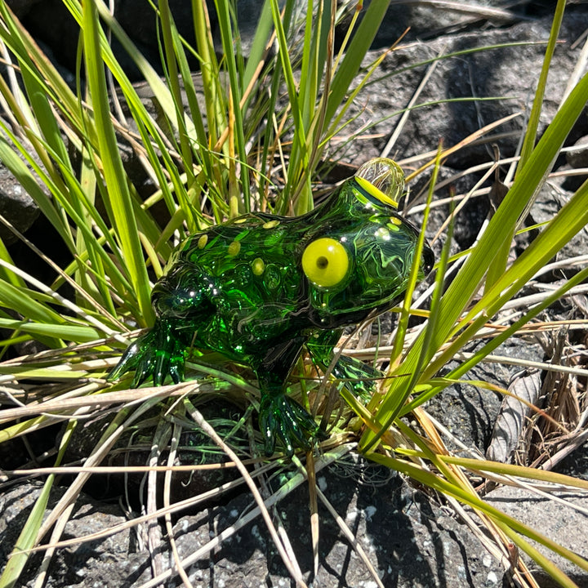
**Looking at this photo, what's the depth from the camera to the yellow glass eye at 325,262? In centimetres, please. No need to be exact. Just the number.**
29

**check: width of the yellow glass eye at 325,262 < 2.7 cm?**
yes

